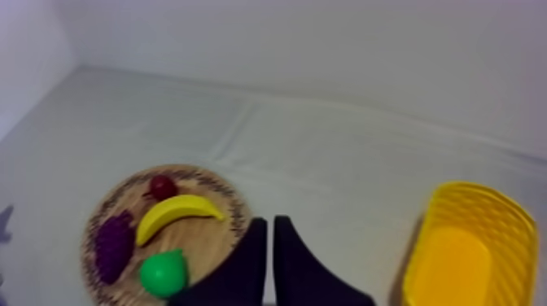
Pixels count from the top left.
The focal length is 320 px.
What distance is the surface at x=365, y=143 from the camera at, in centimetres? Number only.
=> 56.5
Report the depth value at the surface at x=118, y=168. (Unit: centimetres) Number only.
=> 54.8
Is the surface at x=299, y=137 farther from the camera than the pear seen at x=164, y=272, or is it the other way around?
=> surface at x=299, y=137
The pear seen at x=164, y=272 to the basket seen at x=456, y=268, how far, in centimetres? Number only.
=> 41.1
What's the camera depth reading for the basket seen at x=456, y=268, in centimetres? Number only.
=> 39.5
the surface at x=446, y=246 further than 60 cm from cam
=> nope
